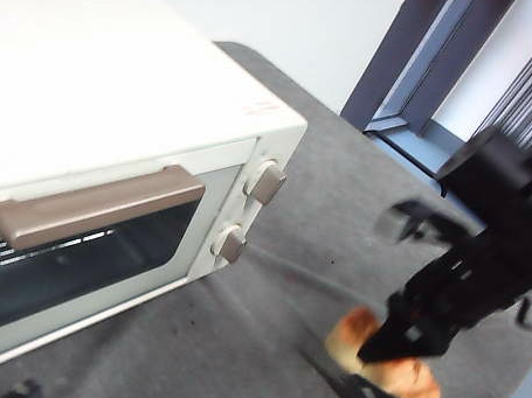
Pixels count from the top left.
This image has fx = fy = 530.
For a person standing opposite the camera and facing it, which side of the bread at x=405, y=381 is the oven at x=33, y=159 on from their point of view, left or right?
A. left
B. right
Answer:
B. right
Reading the scene left to right like a line of text, which comes first, the oven at x=33, y=159 or the bread at x=405, y=381?
A. the oven
B. the bread
Answer:
A. the oven
